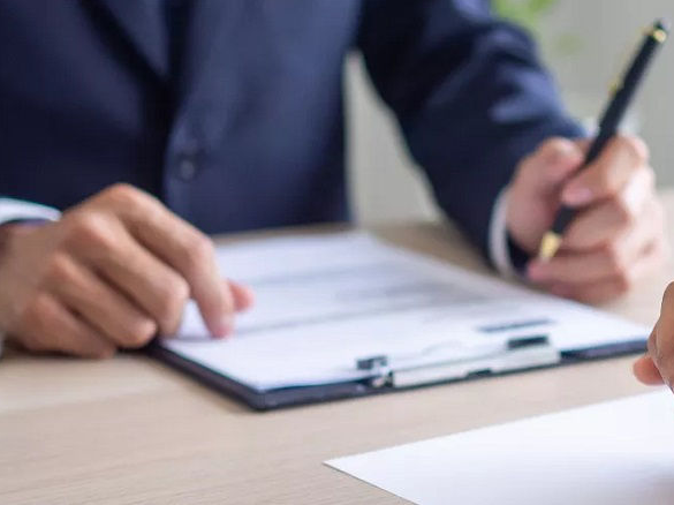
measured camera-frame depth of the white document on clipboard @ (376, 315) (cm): 103.7
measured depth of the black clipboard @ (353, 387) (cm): 91.4
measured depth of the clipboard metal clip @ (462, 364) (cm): 93.7
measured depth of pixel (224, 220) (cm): 141.2
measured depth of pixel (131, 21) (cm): 128.7
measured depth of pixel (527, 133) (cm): 126.1
